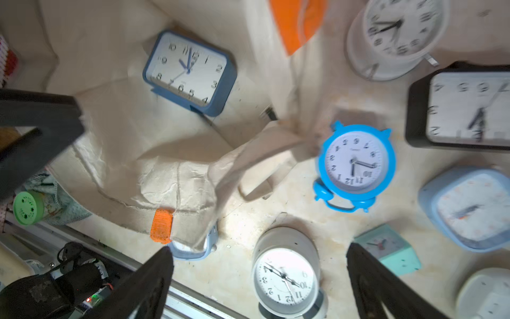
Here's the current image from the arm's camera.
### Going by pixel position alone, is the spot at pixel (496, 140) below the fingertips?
no

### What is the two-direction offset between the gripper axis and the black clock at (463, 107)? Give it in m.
right: 0.276 meters; up: 0.036 meters

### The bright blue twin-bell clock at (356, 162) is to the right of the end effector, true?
yes

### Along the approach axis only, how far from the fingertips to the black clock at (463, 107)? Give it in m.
0.181 meters

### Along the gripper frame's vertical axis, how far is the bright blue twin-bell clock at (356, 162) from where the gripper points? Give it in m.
down: 0.039 meters

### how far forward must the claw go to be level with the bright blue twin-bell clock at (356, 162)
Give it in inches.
6.8 inches

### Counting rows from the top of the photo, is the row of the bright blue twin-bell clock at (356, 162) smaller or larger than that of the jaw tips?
smaller

